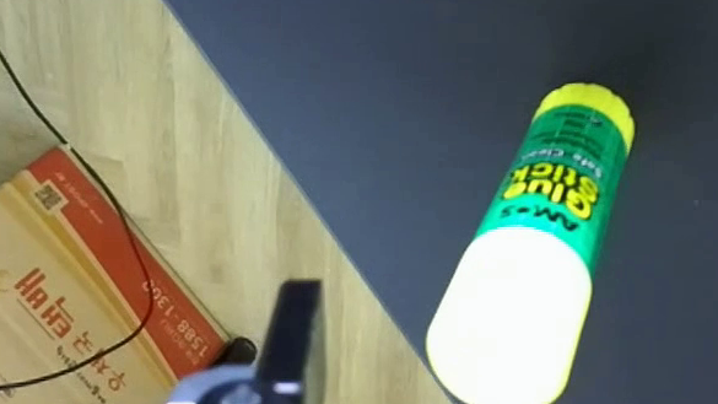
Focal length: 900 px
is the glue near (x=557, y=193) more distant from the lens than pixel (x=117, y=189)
No.
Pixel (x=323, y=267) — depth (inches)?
Approximately 51.7 inches.
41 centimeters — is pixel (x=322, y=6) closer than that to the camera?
Yes.
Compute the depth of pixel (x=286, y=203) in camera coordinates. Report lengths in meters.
Approximately 1.277 meters.
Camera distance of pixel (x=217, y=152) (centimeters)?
Approximately 128.0 centimeters.
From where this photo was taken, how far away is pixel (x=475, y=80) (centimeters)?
Approximately 27.7 centimeters.
